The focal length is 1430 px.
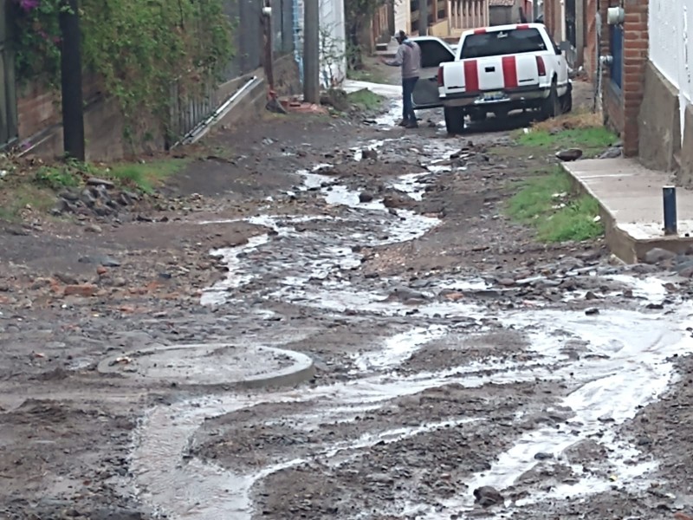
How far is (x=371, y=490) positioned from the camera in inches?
217

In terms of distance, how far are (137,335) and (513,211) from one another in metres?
6.50

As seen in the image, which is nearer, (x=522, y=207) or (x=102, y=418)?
(x=102, y=418)

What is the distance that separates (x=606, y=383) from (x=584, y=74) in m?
26.5

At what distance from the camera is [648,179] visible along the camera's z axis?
1355 cm

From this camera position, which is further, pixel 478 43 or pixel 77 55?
pixel 478 43

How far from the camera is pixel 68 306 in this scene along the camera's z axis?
1002 centimetres

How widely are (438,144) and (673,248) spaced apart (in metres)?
14.5

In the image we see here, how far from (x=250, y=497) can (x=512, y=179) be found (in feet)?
40.2

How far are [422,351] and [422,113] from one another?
23785mm

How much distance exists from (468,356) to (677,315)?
5.09 feet

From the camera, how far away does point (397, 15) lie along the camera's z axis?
57.8 m

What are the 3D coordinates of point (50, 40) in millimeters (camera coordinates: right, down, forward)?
(-3413, -2534, 16531)

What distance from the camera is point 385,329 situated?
350 inches

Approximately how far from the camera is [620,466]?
5.71 metres

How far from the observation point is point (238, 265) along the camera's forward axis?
40.2ft

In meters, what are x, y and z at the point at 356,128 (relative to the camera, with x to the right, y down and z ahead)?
(0.20, -2.58, 28.20)

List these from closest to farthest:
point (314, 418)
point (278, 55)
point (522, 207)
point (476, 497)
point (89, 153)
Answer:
point (476, 497) < point (314, 418) < point (522, 207) < point (89, 153) < point (278, 55)

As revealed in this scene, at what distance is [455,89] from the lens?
984 inches

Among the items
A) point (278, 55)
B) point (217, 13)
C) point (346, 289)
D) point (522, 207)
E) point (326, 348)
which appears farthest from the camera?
point (278, 55)

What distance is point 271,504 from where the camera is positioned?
5.41m

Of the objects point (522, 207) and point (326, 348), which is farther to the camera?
point (522, 207)

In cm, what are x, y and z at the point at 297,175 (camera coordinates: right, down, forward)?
(-70, -121, 2048)
